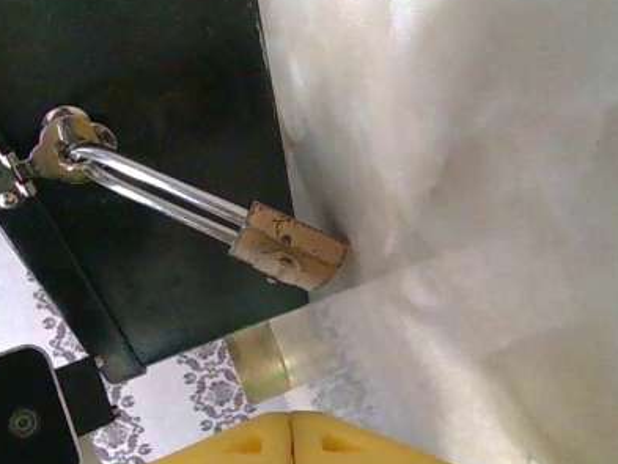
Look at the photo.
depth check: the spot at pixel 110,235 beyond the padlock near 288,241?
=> yep
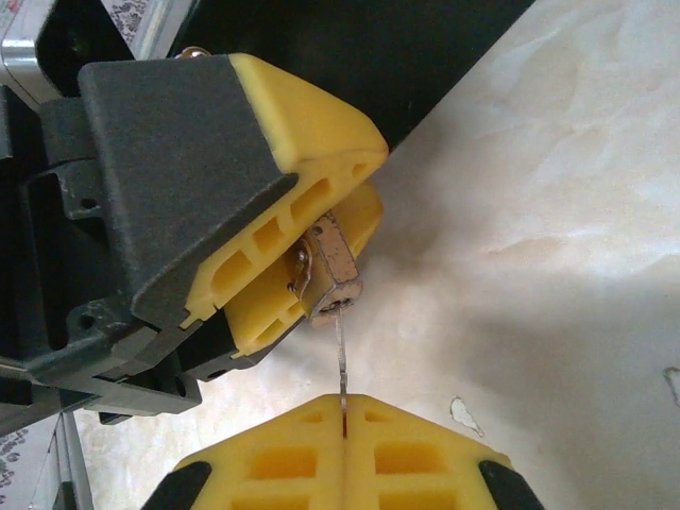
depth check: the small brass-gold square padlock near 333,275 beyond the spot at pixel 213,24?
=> nope
